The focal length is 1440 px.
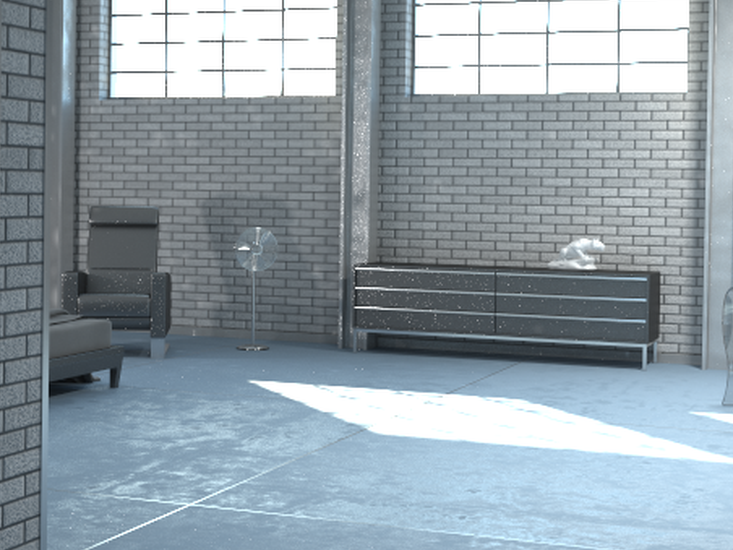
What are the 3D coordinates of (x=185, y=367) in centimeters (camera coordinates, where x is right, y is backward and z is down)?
(-126, -1001, 64)

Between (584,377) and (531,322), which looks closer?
(584,377)

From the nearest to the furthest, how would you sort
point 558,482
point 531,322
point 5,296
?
point 5,296, point 558,482, point 531,322

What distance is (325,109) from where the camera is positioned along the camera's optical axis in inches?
459

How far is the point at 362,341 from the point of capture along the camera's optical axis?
11410mm

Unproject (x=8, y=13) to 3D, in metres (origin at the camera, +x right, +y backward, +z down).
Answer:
(-1.07, -4.24, -0.78)

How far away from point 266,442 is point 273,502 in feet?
4.46

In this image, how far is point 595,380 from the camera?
975 cm

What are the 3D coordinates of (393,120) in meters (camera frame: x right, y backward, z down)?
(0.21, -11.46, -1.23)

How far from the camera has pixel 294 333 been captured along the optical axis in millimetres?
11834

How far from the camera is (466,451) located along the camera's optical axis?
699 cm

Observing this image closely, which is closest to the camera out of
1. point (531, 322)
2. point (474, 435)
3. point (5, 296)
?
point (5, 296)

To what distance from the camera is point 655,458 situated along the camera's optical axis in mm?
6932

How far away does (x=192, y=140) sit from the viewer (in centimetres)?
1208

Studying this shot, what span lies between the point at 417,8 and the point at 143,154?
8.77 feet

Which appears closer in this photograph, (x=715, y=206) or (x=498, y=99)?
(x=715, y=206)

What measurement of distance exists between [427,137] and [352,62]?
834 mm

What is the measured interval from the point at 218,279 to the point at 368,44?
240 cm

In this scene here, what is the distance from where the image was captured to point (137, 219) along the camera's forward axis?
36.4 feet

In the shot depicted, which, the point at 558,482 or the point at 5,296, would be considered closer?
the point at 5,296

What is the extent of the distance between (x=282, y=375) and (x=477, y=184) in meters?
2.53

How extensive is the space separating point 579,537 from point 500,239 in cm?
602

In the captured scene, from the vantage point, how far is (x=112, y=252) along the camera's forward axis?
1102 centimetres
